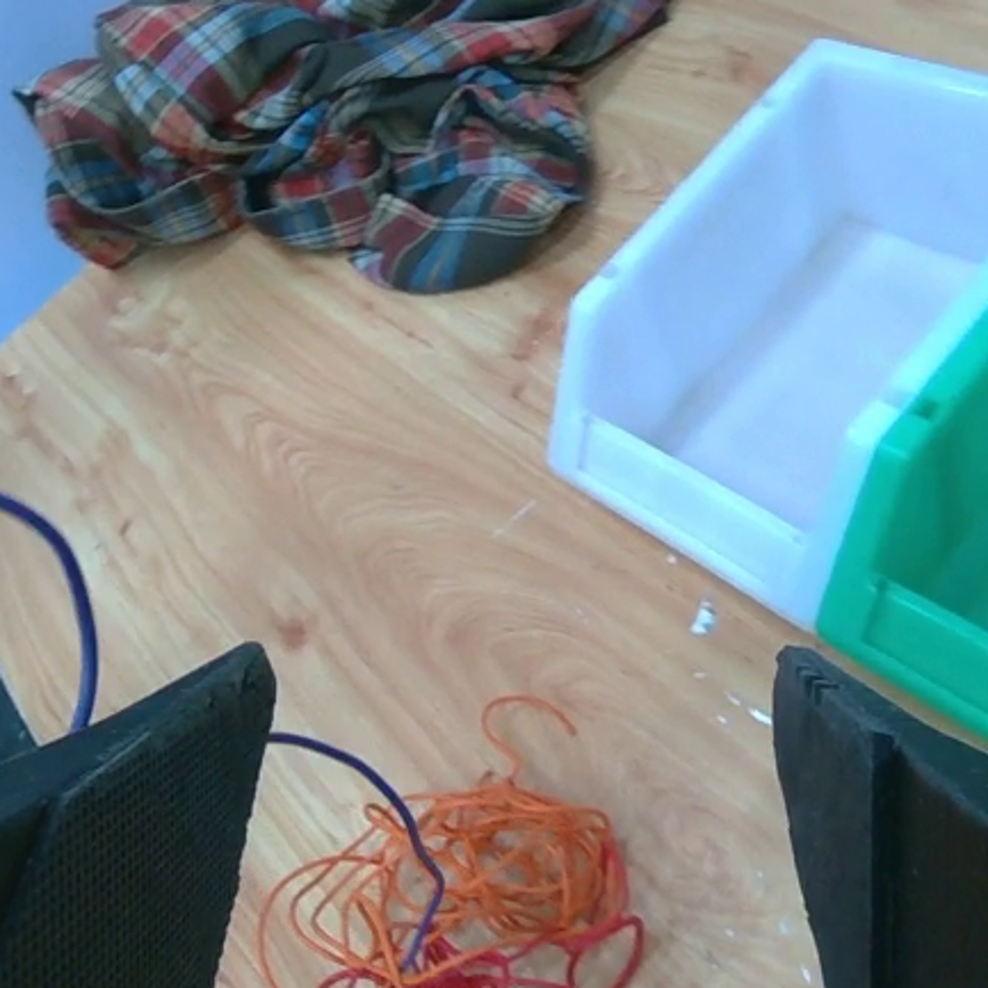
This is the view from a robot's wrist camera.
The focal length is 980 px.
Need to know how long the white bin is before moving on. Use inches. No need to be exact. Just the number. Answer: 7
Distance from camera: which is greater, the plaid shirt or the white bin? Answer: plaid shirt
